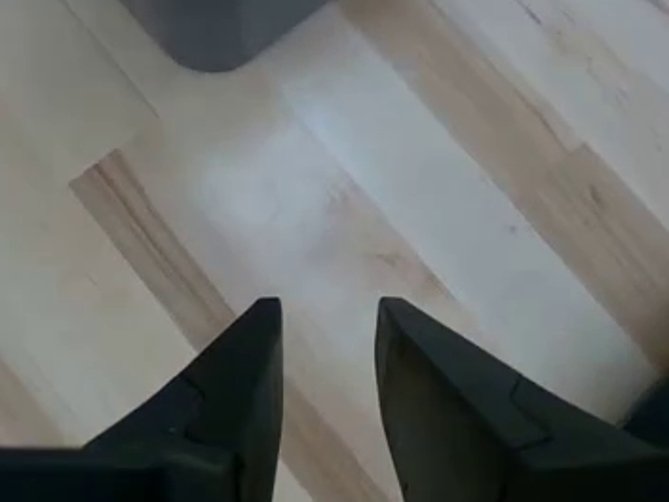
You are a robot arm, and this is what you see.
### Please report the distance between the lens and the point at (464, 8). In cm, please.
Estimated at 26.5 cm.

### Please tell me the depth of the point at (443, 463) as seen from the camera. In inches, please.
About 3.1 in.

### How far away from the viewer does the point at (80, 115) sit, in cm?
Approximately 22.8 cm.

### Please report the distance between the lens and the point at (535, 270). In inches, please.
Somewhere near 9.7 in.

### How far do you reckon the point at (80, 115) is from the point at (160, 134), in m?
approx 0.032 m

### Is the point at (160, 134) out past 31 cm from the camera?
no

